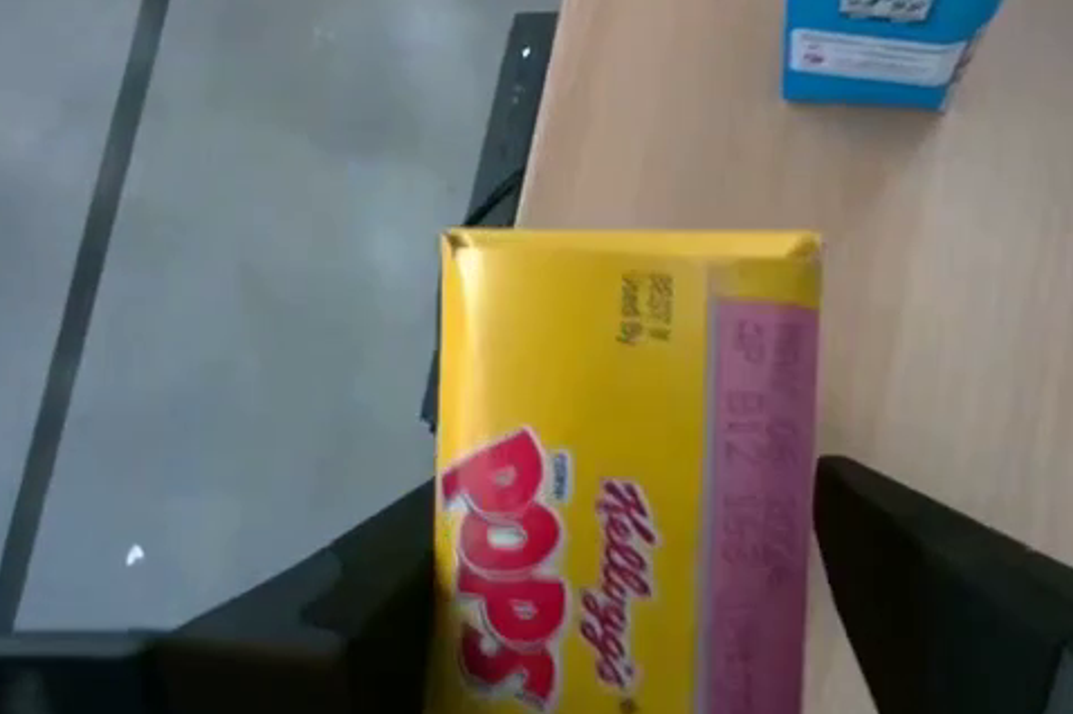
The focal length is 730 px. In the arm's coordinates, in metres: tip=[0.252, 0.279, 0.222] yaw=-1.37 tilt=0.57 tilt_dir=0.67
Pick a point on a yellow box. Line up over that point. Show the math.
Yellow box: at (629, 495)
Going straight down, the gripper lands at: (666, 491)
Offset right in the image ≈ 0.004 m
Offset up in the image ≈ 0.001 m
Image right, in the arm's axes = (cos(yaw), sin(yaw)) = (cos(-1.37), sin(-1.37)) = (0.199, -0.980)
Image up, in the arm's axes = (-sin(yaw), cos(yaw)) = (0.980, 0.199)
Move = offset right × image right + offset up × image up = 0.004 × (0.199, -0.980) + 0.001 × (0.980, 0.199) = (0.002, -0.004) m
New position = tip + move = (0.252, 0.279) + (0.002, -0.004) = (0.254, 0.275) m
Length of the move = √(0.002² + (-0.004)²) = 0.004 m
Lined up to begin with (within 0.02 m)? 0.004 < 0.02, so yes
